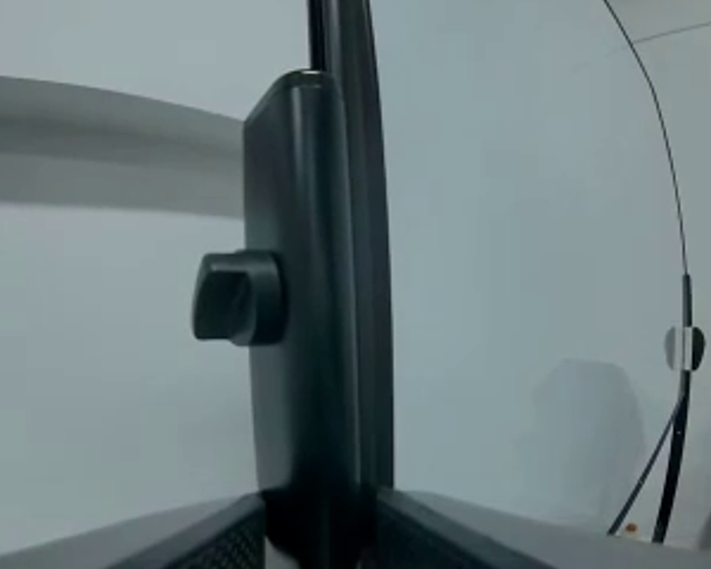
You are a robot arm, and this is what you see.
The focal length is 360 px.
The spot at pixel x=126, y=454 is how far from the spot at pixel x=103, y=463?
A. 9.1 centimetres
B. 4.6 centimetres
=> B. 4.6 centimetres
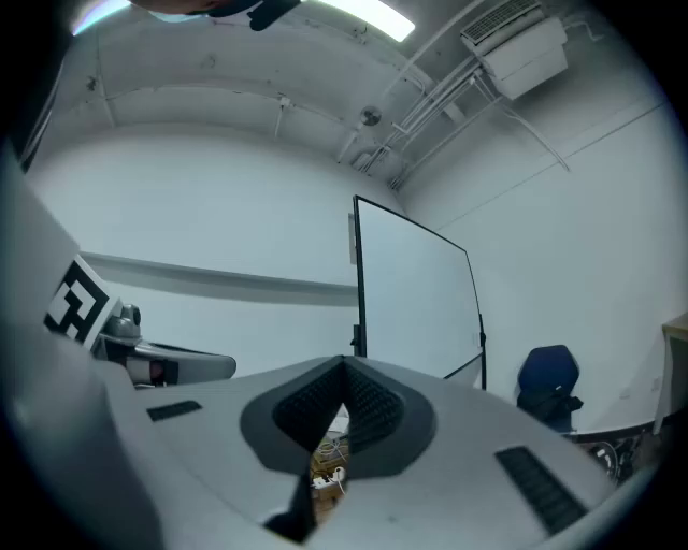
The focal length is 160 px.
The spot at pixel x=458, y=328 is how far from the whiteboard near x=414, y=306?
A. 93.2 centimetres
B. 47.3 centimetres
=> B. 47.3 centimetres
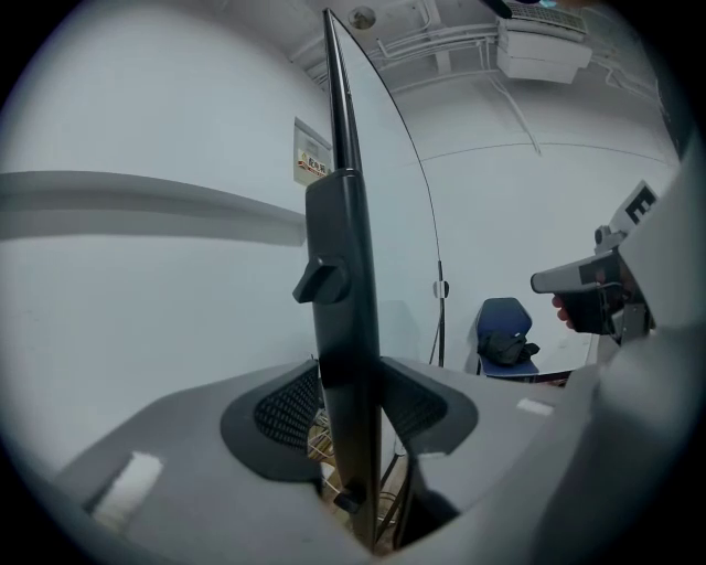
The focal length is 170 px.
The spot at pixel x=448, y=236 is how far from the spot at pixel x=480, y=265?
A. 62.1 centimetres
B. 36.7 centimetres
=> B. 36.7 centimetres
